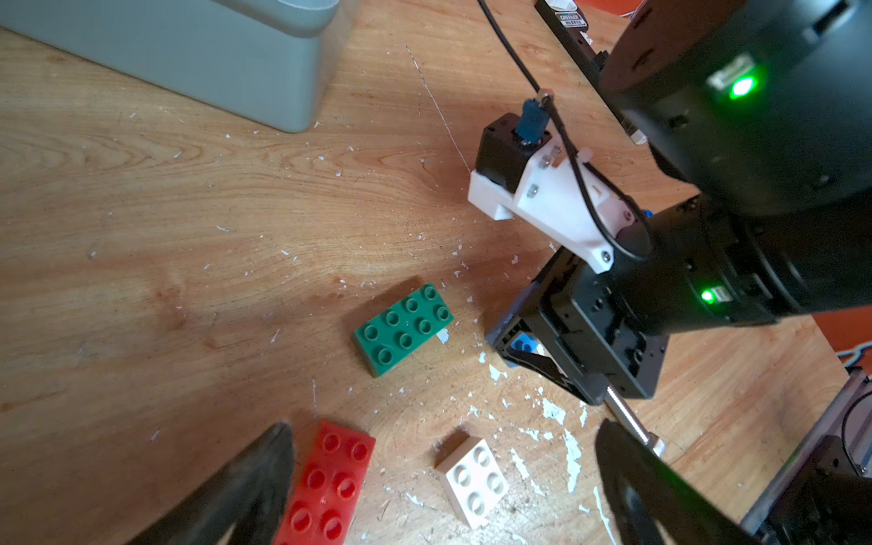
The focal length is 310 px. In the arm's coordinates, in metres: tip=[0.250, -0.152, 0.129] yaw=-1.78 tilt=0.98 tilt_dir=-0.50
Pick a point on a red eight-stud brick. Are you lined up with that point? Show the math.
Red eight-stud brick: at (330, 482)
Spot straight below the gripper: (370, 428)
Error right in the picture ≈ -0.022 m
Error up in the picture ≈ -0.023 m
Picture right, in the arm's axes = (cos(yaw), sin(yaw)) = (cos(-1.78), sin(-1.78)) = (-0.208, -0.978)
Picture up, in the arm's axes = (-sin(yaw), cos(yaw)) = (0.978, -0.208)
Move = error right × picture right + error up × picture up = -0.022 × (-0.208, -0.978) + (-0.023) × (0.978, -0.208) = (-0.018, 0.026) m
Target = tip + move = (0.250, -0.152) + (-0.018, 0.026) = (0.232, -0.126) m
Distance to move = √((-0.018)² + 0.026²) = 0.032 m
Lined up (within 0.02 m)? 0.032 ≥ 0.02, so no
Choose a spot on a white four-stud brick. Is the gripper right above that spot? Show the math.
White four-stud brick: at (472, 479)
Spot straight below the gripper: (370, 428)
Error right in the picture ≈ 0.061 m
Error up in the picture ≈ -0.026 m
Picture right, in the arm's axes = (cos(yaw), sin(yaw)) = (cos(-1.78), sin(-1.78)) = (-0.208, -0.978)
Picture up, in the arm's axes = (-sin(yaw), cos(yaw)) = (0.978, -0.208)
Move = error right × picture right + error up × picture up = 0.061 × (-0.208, -0.978) + (-0.026) × (0.978, -0.208) = (-0.038, -0.054) m
Target = tip + move = (0.250, -0.152) + (-0.038, -0.054) = (0.212, -0.206) m
Distance to move = √((-0.038)² + (-0.054)²) = 0.066 m
Lined up (within 0.02 m)? 0.066 ≥ 0.02, so no
